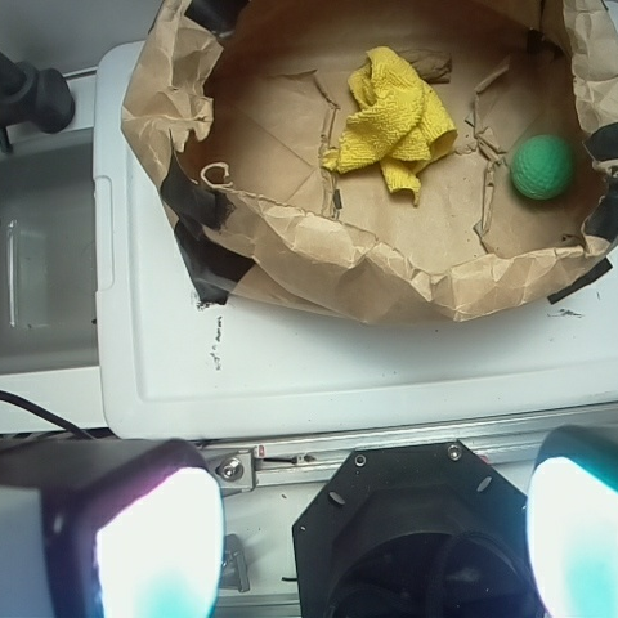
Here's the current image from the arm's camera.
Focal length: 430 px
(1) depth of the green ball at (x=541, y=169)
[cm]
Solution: 26.3cm
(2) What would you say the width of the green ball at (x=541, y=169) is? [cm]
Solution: 4.0cm
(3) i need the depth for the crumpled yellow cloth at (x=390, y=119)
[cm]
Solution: 24.8cm
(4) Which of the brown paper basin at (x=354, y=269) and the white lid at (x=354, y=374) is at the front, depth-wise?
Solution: the brown paper basin
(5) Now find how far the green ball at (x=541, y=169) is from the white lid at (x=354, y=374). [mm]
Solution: 178mm
